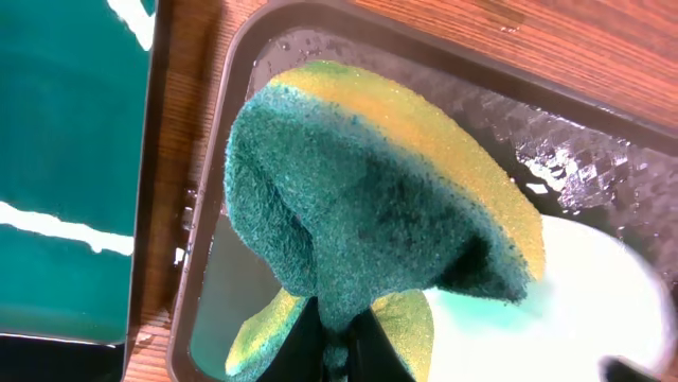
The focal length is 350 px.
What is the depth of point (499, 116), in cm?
22.5
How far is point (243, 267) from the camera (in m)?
0.242
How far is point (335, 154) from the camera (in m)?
0.079
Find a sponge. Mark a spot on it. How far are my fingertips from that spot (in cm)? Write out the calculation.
Where the fingertips would meet: at (336, 313), depth: about 9.5 cm
Sponge: at (379, 210), depth: about 8.0 cm
Ahead = object depth - fingertip depth = 8.0 - 9.5 = -1.5 cm
Right of the fingertips: about 1.0 cm
Down from the fingertips: about -2.9 cm
Distance = sqrt(ahead^2 + right^2 + down^2) = sqrt((-1.5)^2 + 1.0^2 + (-2.9)^2) = 3.4 cm
